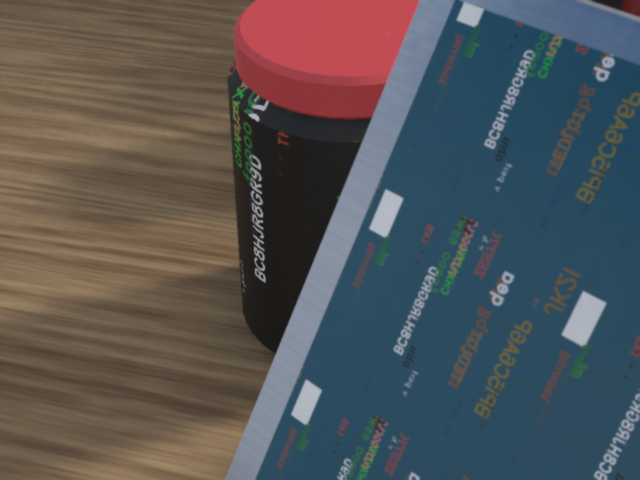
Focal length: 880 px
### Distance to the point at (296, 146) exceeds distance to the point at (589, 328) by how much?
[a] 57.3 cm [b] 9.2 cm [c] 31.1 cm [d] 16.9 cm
b

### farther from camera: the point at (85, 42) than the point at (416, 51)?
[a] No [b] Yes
b

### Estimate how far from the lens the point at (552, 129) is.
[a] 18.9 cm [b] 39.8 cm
a

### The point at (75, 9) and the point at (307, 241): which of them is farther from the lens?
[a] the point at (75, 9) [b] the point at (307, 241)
a

